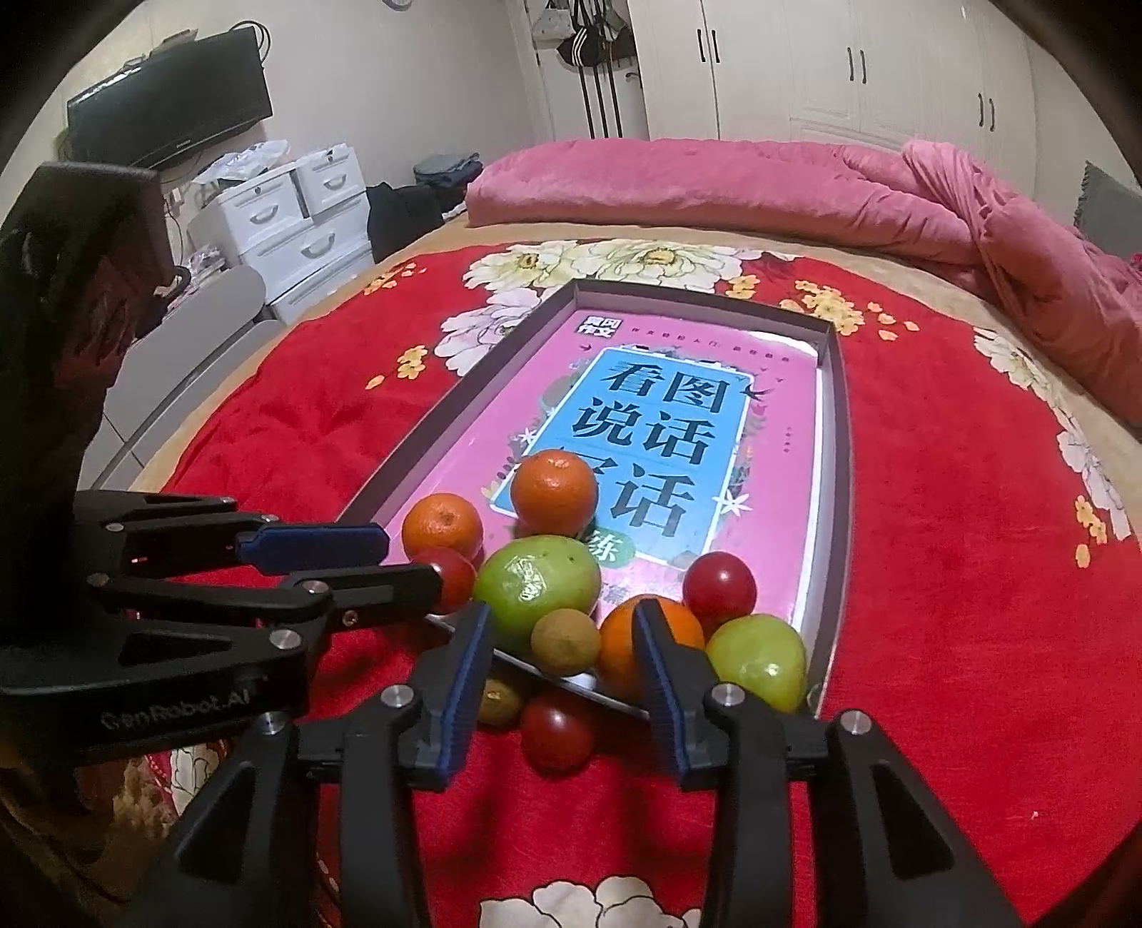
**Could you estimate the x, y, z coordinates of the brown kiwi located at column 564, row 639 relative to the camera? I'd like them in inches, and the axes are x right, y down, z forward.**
(0.0, 1.8, 5.4)

